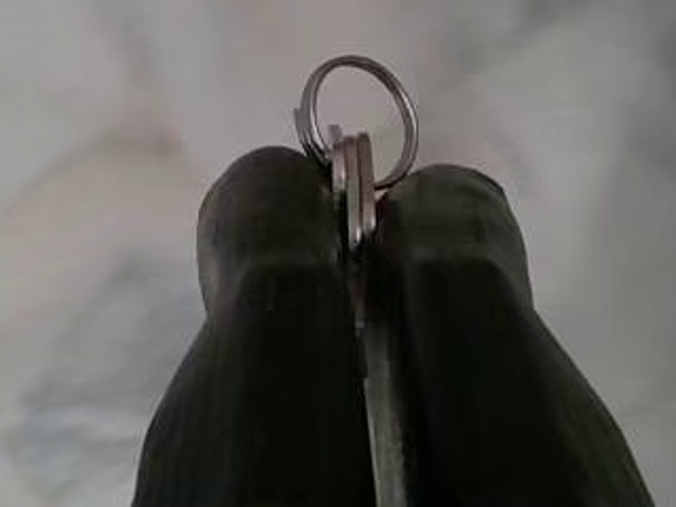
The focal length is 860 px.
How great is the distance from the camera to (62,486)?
65.7cm

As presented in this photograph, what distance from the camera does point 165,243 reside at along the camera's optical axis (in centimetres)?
64.3

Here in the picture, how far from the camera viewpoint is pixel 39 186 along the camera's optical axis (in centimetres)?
64.0

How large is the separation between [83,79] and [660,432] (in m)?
0.51

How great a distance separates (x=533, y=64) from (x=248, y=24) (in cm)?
21.6

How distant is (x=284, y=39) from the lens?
0.63 m

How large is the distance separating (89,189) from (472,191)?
59.0cm

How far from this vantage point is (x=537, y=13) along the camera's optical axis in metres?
0.63

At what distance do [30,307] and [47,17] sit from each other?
8.79 inches

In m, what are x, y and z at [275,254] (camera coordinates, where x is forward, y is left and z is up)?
(0.076, 0.006, 0.000)

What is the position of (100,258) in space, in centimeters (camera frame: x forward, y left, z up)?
(64.4, 18.2, -0.4)

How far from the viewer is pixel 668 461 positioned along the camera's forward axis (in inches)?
25.89

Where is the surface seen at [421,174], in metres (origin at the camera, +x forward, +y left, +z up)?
(0.092, -0.009, 0.009)

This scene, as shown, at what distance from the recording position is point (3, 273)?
0.64m

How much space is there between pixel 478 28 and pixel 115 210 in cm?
30.7

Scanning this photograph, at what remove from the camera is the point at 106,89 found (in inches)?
24.97

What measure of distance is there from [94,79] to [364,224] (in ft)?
1.94

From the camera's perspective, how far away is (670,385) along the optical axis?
0.65 m
